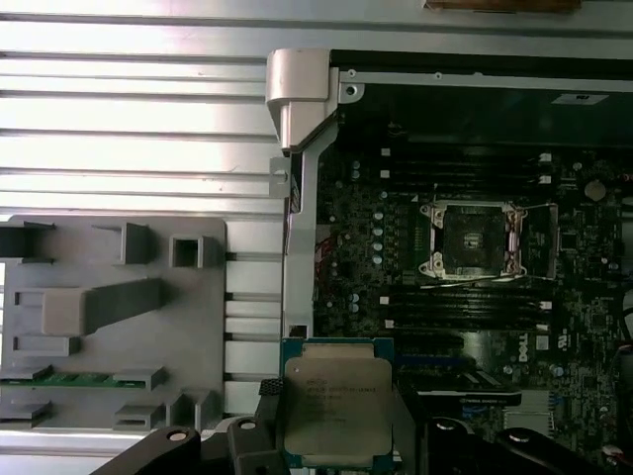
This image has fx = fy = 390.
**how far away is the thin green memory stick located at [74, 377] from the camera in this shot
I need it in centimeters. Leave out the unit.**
36.8

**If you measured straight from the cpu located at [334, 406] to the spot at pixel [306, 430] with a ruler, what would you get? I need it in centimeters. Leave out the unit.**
1.5

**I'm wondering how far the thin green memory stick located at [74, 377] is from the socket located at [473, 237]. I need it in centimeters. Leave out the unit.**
39.9

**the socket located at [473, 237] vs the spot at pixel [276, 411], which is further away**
socket located at [473, 237]

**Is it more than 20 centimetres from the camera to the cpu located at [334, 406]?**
no

